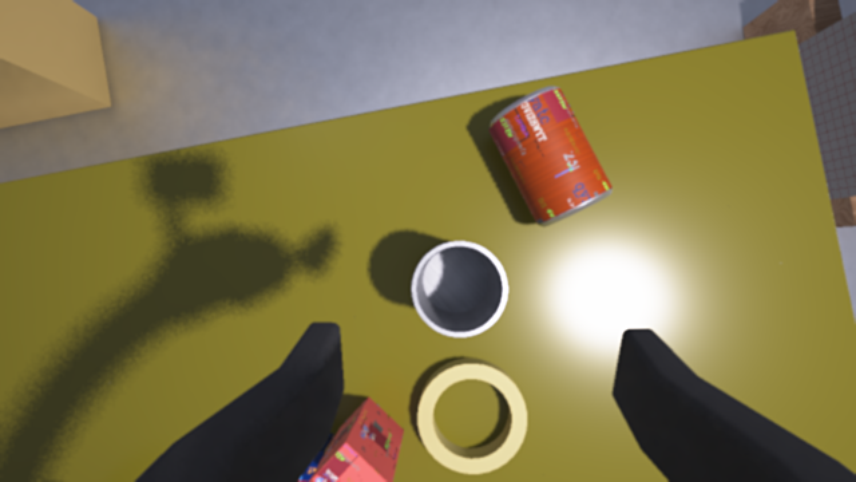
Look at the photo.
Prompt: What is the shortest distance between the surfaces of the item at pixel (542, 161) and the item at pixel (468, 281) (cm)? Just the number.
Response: 5.7

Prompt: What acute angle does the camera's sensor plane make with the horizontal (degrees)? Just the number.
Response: 2

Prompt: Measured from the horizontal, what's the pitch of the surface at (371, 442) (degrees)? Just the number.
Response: 90

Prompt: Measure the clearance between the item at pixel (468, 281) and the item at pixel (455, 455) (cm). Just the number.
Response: 4.3

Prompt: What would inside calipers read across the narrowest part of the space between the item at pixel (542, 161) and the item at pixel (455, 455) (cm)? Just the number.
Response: 14.2

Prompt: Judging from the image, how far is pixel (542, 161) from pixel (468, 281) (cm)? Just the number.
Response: 14.1

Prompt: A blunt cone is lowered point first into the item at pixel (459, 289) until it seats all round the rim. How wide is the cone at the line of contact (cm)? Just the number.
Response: 6.7

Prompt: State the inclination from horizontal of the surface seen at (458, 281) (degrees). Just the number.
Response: 0

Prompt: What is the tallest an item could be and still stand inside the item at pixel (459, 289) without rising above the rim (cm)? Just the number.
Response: 11.1

